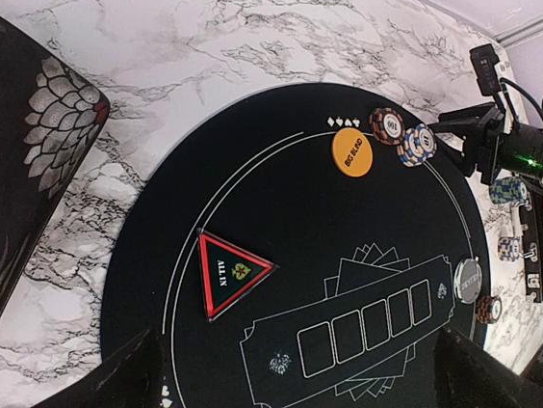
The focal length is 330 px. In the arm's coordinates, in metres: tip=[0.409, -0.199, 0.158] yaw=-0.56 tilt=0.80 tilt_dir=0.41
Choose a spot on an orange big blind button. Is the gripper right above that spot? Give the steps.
Orange big blind button: at (351, 151)
Where the gripper would land: (195, 293)
Offset right in the picture ≈ 0.145 m
Offset up in the picture ≈ 0.124 m
Picture right, in the arm's axes = (cos(yaw), sin(yaw)) = (cos(-0.56), sin(-0.56)) = (0.847, -0.531)
Picture up, in the arm's axes = (-sin(yaw), cos(yaw)) = (0.531, 0.847)
Move = offset right * picture right + offset up * picture up = 0.145 * (0.847, -0.531) + 0.124 * (0.531, 0.847) = (0.189, 0.028) m
New position = tip + move = (0.409, -0.199) + (0.189, 0.028) = (0.598, -0.171) m
Distance to move = sqrt(0.189^2 + 0.028^2) = 0.191 m
Lined up (within 0.02 m)? 0.191 >= 0.02, so no
